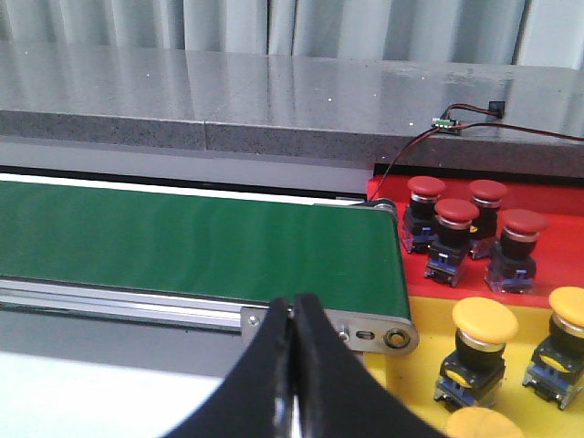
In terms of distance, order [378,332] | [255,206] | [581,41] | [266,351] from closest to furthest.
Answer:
[266,351] → [378,332] → [255,206] → [581,41]

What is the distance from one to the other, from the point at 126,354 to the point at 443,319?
25.2 cm

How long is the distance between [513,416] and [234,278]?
209 mm

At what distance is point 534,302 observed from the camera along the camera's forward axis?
36.2 centimetres

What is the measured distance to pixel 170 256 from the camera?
340 mm

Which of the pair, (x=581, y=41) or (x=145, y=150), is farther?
(x=581, y=41)

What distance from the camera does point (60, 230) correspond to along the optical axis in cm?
37.4

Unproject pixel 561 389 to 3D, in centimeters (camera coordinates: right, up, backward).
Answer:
(18.1, -12.0, -30.0)

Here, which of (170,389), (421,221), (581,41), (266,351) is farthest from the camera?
(581,41)

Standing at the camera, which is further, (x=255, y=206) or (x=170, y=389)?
(x=255, y=206)

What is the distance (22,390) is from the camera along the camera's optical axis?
1.039ft

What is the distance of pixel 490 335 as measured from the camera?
0.263m

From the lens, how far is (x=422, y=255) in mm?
475

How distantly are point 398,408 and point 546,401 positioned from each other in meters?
0.311

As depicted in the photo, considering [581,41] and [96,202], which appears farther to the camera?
[581,41]

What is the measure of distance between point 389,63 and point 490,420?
88.6 cm

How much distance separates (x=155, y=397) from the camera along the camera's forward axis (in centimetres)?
31.3

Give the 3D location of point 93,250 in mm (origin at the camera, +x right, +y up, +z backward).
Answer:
(-149, -32, -346)

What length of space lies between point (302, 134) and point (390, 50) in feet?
1.989

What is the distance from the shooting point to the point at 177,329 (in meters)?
0.369

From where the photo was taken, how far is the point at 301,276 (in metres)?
0.322

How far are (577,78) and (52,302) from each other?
39.18 inches

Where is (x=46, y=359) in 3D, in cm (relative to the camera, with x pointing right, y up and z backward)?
(-18.3, -11.3, -34.1)
